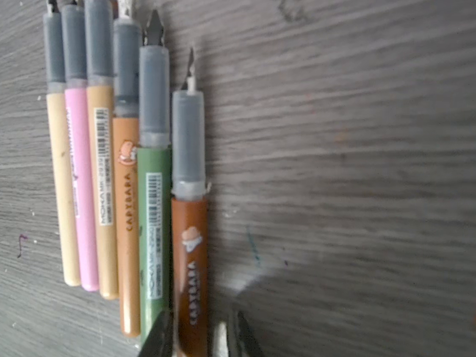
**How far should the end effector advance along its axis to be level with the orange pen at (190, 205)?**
13 mm

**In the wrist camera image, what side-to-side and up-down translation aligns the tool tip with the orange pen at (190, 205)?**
3 mm to the left, then 35 mm up

